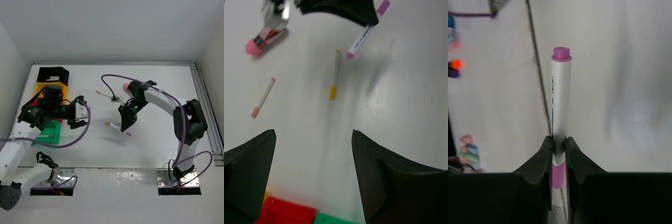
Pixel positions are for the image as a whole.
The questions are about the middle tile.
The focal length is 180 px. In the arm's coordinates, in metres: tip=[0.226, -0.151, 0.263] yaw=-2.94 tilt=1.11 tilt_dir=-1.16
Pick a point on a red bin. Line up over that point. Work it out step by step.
Red bin: pixel (286, 212)
Where the gripper would land: (365, 142)
Offset right in the image ≈ -0.161 m
Offset up in the image ≈ -0.141 m
Image right, in the arm's axes = (cos(yaw), sin(yaw)) = (cos(-2.94), sin(-2.94)) = (-0.980, -0.200)
Image up, in the arm's axes = (-sin(yaw), cos(yaw)) = (0.200, -0.980)
Move = offset right × image right + offset up × image up = -0.161 × (-0.980, -0.200) + (-0.141) × (0.200, -0.980) = (0.130, 0.170) m
New position = tip + move = (0.226, -0.151) + (0.130, 0.170) = (0.356, 0.019) m
Distance to move = √(0.130² + 0.170²) = 0.214 m
Lined up to begin with (within 0.02 m)? 0.214 ≥ 0.02, so no
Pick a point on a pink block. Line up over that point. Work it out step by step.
Pink block: pixel (264, 37)
Where the gripper would land: (365, 142)
Offset right in the image ≈ -0.243 m
Offset up in the image ≈ 0.284 m
Image right, in the arm's axes = (cos(yaw), sin(yaw)) = (cos(-2.94), sin(-2.94)) = (-0.980, -0.200)
Image up, in the arm's axes = (-sin(yaw), cos(yaw)) = (0.200, -0.980)
Move = offset right × image right + offset up × image up = -0.243 × (-0.980, -0.200) + 0.284 × (0.200, -0.980) = (0.295, -0.230) m
New position = tip + move = (0.226, -0.151) + (0.295, -0.230) = (0.521, -0.381) m
Distance to move = √(0.295² + (-0.230)²) = 0.374 m
Lined up to begin with (within 0.02 m)? 0.374 ≥ 0.02, so no
